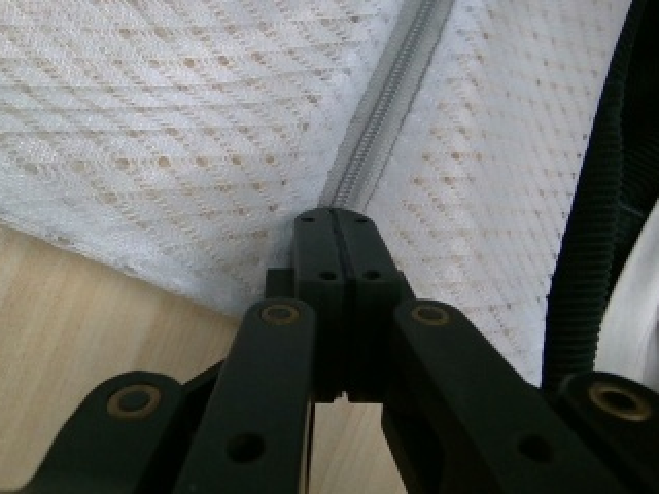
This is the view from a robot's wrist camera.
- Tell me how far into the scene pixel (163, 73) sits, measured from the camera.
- 3.7 in
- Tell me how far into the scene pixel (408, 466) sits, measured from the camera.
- 2.7 in
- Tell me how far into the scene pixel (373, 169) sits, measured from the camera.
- 4.5 in
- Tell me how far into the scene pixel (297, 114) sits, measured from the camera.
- 4.2 in
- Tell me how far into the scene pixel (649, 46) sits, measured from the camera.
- 7.7 in
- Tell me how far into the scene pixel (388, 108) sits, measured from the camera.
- 4.6 in
